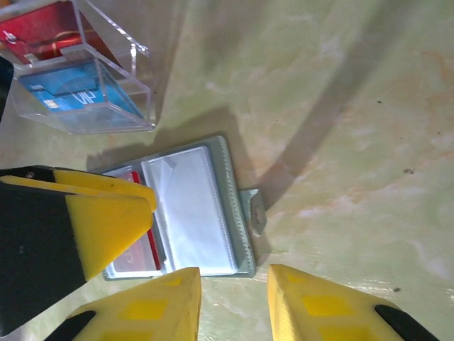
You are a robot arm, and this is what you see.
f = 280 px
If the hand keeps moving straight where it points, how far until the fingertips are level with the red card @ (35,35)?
Roughly 13.9 cm ahead of the tips.
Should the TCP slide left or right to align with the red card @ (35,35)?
I'm going with left.
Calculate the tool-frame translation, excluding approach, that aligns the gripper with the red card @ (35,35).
Move 13.4 cm left and 7.8 cm up.
